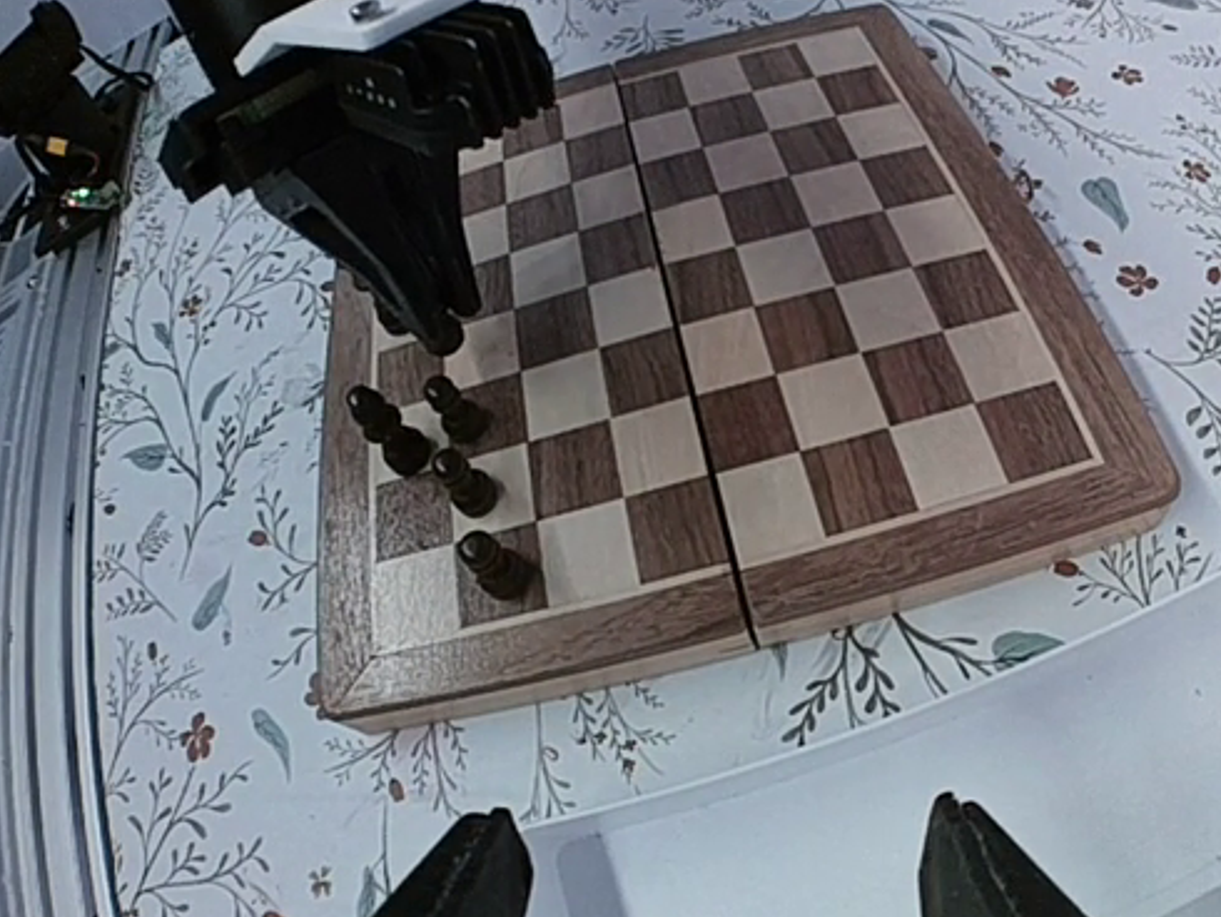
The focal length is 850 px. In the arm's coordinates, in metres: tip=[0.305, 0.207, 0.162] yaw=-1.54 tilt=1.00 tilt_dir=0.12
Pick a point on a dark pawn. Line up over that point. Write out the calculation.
Dark pawn: at (462, 414)
Going straight down, the gripper lands at: (791, 871)
Gap right in the picture ≈ -0.102 m
Gap up in the picture ≈ 0.147 m
Picture right, in the arm's axes = (cos(yaw), sin(yaw)) = (cos(-1.54), sin(-1.54)) = (0.031, -1.000)
Picture up, in the arm's axes = (-sin(yaw), cos(yaw)) = (1.000, 0.031)
Move = gap right × picture right + gap up × picture up = -0.102 × (0.031, -1.000) + 0.147 × (1.000, 0.031) = (0.144, 0.107) m
Target = tip + move = (0.305, 0.207) + (0.144, 0.107) = (0.449, 0.314) m
Length of the move = √(0.144² + 0.107²) = 0.179 m
Lined up to begin with (within 0.02 m)? 0.179 ≥ 0.02, so no
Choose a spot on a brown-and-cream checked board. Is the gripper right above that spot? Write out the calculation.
Brown-and-cream checked board: at (793, 372)
Going straight down, the gripper lands at: (791, 871)
Gap right in the picture ≈ 0.011 m
Gap up in the picture ≈ 0.156 m
Picture right, in the arm's axes = (cos(yaw), sin(yaw)) = (cos(-1.54), sin(-1.54)) = (0.031, -1.000)
Picture up, in the arm's axes = (-sin(yaw), cos(yaw)) = (1.000, 0.031)
Move = gap right × picture right + gap up × picture up = 0.011 × (0.031, -1.000) + 0.156 × (1.000, 0.031) = (0.156, -0.006) m
Target = tip + move = (0.305, 0.207) + (0.156, -0.006) = (0.461, 0.201) m
Length of the move = √(0.156² + (-0.006)²) = 0.156 m
Lined up (within 0.02 m)? 0.156 ≥ 0.02, so no
